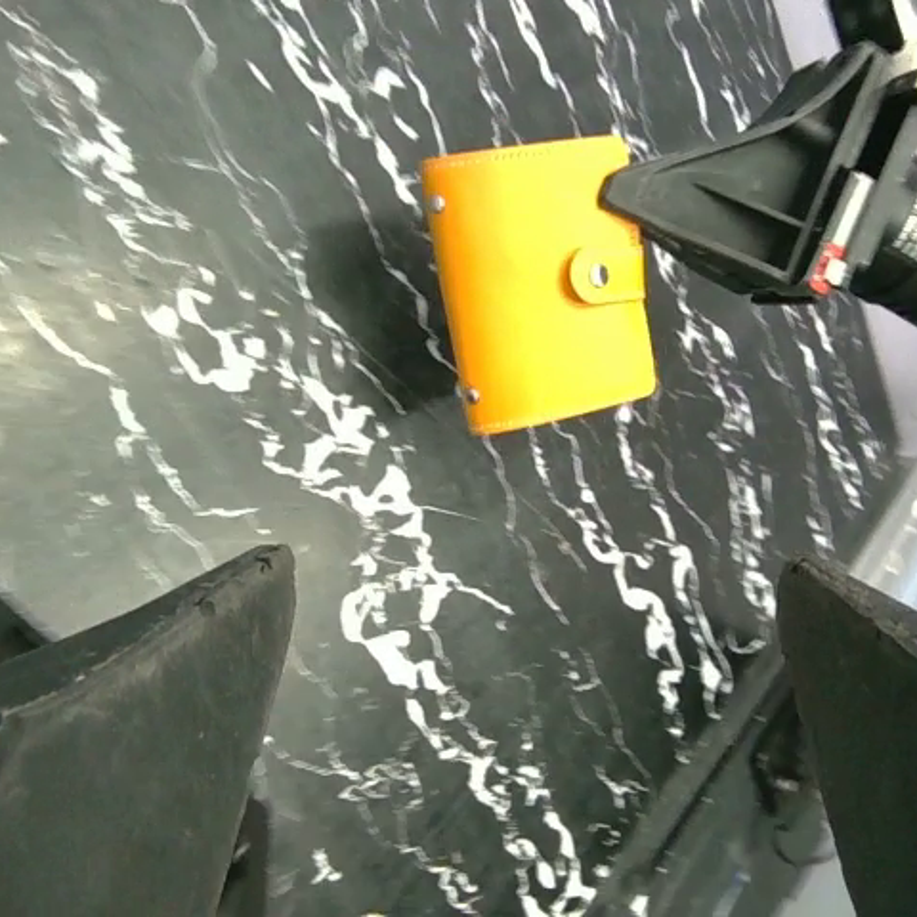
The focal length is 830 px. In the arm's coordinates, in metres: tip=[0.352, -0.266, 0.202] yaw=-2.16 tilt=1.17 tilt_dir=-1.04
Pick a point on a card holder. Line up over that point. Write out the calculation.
Card holder: at (545, 283)
Spot straight below the gripper: (138, 557)
Offset right in the image ~ 0.112 m
Offset up in the image ~ 0.104 m
Image right, in the arm's axes = (cos(yaw), sin(yaw)) = (cos(-2.16), sin(-2.16)) = (-0.556, -0.831)
Image up, in the arm's axes = (-sin(yaw), cos(yaw)) = (0.831, -0.556)
Move = offset right * image right + offset up * image up = 0.112 * (-0.556, -0.831) + 0.104 * (0.831, -0.556) = (0.024, -0.151) m
New position = tip + move = (0.352, -0.266) + (0.024, -0.151) = (0.376, -0.417) m
Length of the move = sqrt(0.024**2 + (-0.151)**2) = 0.153 m
Already lined up (within 0.02 m)? 0.153 >= 0.02, so no
